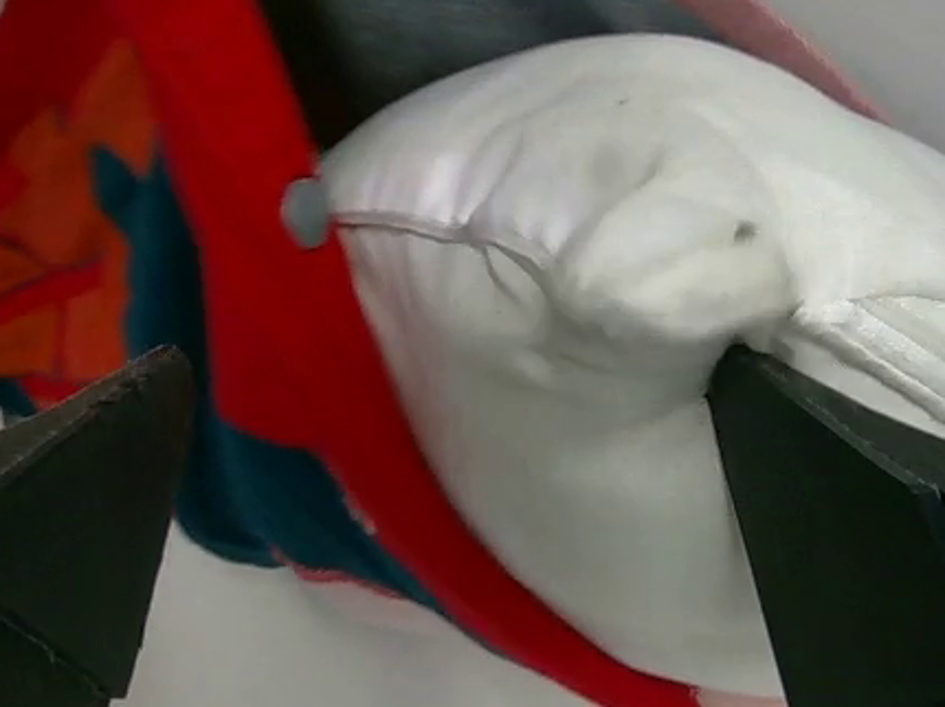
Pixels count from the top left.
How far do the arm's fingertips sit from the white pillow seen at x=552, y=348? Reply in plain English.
The gap between the jaw tips and the white pillow seen at x=552, y=348 is about 2.1 centimeters.

